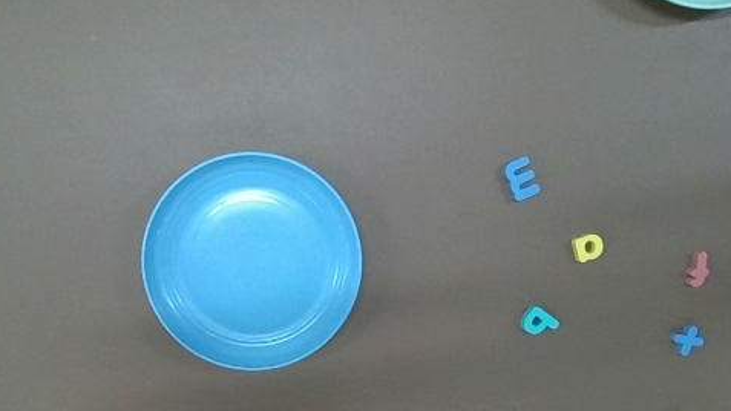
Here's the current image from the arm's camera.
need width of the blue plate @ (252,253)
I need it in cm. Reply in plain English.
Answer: Side to side, the width of the blue plate @ (252,253) is about 19.6 cm.
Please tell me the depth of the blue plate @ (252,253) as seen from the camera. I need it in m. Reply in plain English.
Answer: The blue plate @ (252,253) has a depth from the camera of 0.552 m.
